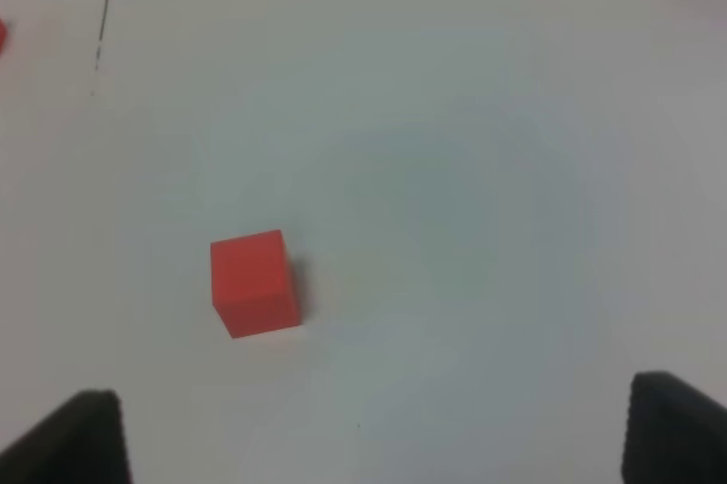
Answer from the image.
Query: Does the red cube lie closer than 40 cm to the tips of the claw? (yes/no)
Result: Yes
